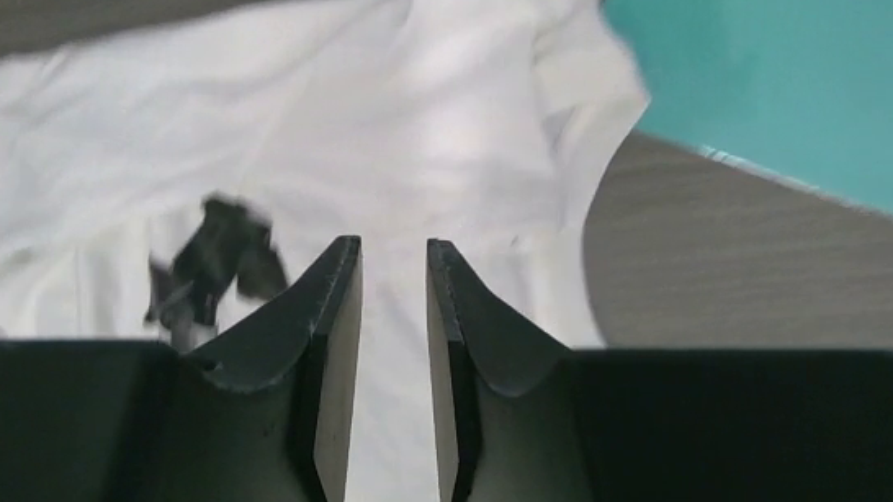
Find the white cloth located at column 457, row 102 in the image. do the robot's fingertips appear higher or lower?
lower
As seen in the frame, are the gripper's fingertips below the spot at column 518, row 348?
no
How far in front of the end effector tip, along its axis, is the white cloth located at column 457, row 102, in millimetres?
around 171mm
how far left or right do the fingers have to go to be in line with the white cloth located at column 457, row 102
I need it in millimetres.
31mm right
